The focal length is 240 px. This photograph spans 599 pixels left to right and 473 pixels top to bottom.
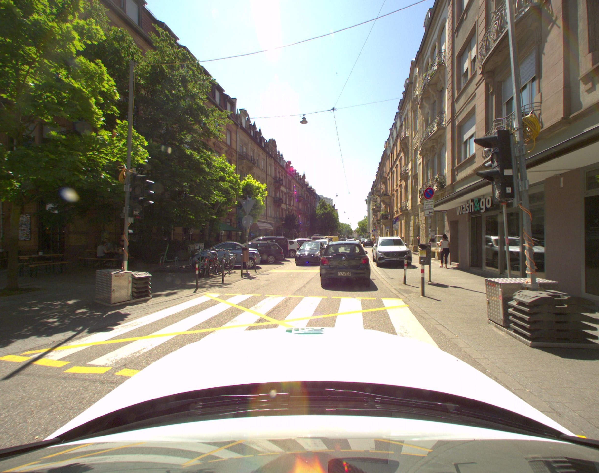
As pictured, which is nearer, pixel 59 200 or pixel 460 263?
pixel 59 200

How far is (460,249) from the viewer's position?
11.6m

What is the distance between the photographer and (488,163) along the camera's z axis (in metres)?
4.07

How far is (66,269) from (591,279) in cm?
1856

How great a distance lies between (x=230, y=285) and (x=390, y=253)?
8.51 metres

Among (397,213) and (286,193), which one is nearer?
(397,213)

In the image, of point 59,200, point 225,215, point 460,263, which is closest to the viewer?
point 59,200

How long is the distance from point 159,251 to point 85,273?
3.89 meters

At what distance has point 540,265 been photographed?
6381mm

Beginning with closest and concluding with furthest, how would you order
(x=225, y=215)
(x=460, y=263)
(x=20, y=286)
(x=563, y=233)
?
1. (x=563, y=233)
2. (x=20, y=286)
3. (x=460, y=263)
4. (x=225, y=215)

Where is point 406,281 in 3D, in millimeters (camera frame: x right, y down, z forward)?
(3689, 1540, 8065)

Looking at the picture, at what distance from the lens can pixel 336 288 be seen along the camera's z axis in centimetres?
722

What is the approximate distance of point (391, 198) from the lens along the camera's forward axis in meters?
35.4

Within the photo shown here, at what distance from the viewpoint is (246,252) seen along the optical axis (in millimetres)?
11635

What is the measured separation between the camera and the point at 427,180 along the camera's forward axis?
17.9 m

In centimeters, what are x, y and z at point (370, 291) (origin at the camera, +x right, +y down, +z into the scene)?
(210, 159, 689)

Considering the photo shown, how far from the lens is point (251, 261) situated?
38.6 ft

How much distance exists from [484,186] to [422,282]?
4512 millimetres

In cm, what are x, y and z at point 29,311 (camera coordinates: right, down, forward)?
(-570, 157, 506)

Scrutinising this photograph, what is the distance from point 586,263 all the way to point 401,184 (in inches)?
1003

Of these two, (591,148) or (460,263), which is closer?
(591,148)

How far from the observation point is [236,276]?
33.9ft

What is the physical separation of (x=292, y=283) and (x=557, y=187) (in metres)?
7.75
